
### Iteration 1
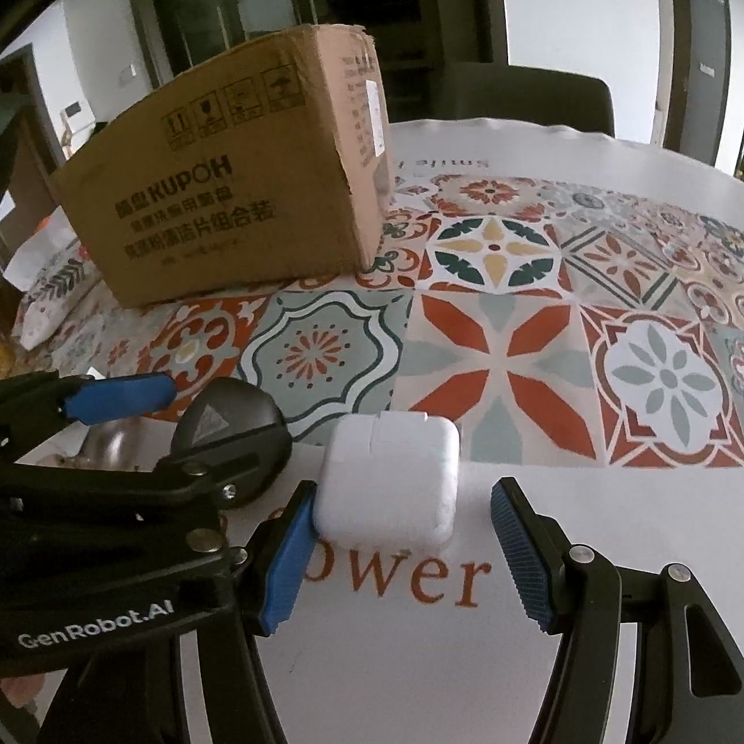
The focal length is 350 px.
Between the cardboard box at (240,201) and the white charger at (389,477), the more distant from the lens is the cardboard box.

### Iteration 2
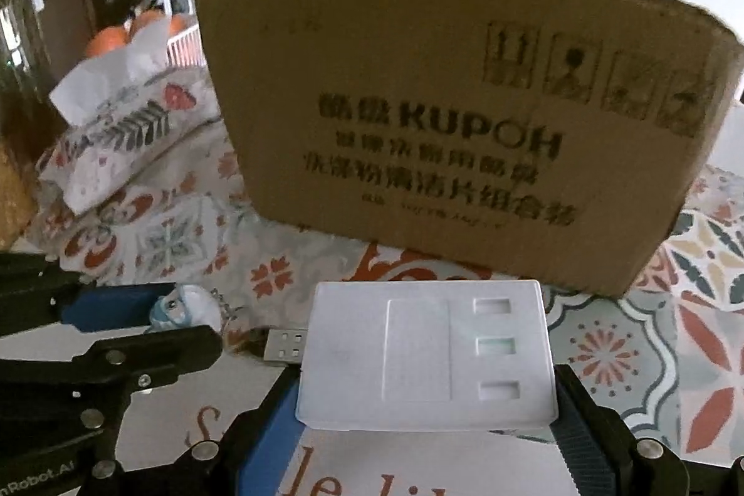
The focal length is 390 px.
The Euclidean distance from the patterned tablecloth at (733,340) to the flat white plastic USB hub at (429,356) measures 20.1 centimeters.
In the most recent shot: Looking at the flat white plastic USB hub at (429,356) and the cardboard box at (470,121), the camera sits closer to the flat white plastic USB hub.
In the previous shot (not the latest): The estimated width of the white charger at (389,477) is 4.3 centimeters.
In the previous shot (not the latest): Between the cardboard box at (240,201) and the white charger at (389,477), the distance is 16.7 centimeters.
